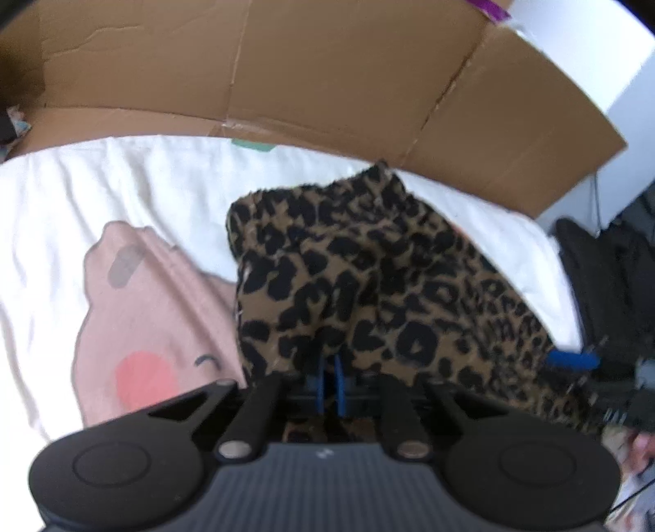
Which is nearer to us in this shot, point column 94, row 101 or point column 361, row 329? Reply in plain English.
Point column 361, row 329 is closest.
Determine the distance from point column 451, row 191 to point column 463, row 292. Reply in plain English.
It's about 161 millimetres.
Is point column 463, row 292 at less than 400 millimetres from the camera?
Yes
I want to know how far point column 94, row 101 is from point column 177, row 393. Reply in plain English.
Roughly 372 millimetres in a straight line.
